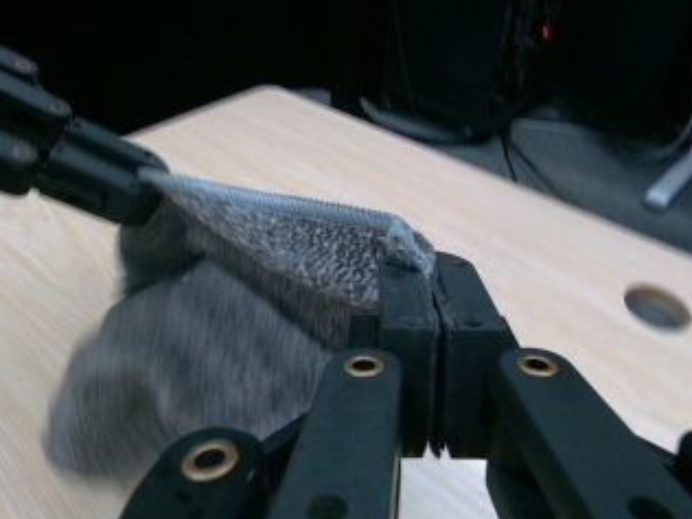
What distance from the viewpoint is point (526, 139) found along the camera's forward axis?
1.89 meters

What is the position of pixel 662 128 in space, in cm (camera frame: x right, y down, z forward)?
(129.9, -54.0, 185.0)

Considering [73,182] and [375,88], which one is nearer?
[73,182]

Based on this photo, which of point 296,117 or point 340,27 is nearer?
point 296,117

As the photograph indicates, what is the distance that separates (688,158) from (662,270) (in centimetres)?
163.4

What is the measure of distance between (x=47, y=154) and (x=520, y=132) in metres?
2.00

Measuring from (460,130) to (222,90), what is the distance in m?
0.92

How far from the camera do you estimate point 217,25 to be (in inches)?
52.65

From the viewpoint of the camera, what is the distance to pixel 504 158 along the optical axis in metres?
1.77

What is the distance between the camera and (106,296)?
0.38 meters

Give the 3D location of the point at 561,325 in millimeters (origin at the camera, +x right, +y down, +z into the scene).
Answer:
(163, 50, 347)

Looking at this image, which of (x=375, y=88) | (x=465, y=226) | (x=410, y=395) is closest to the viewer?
(x=410, y=395)

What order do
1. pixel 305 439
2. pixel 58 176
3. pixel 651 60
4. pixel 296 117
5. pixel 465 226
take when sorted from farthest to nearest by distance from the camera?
pixel 651 60
pixel 296 117
pixel 465 226
pixel 58 176
pixel 305 439

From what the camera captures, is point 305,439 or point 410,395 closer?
point 305,439

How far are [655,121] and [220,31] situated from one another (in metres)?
1.70

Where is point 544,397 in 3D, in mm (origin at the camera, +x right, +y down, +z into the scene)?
(27, 19, 64)

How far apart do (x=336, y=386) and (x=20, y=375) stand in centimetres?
33.8

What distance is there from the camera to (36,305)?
374 millimetres

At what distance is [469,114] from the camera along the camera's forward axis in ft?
5.83

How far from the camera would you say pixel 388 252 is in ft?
0.40

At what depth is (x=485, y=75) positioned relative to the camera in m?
1.65

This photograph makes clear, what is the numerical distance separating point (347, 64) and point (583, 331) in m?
1.71

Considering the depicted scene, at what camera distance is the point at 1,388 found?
0.32 metres
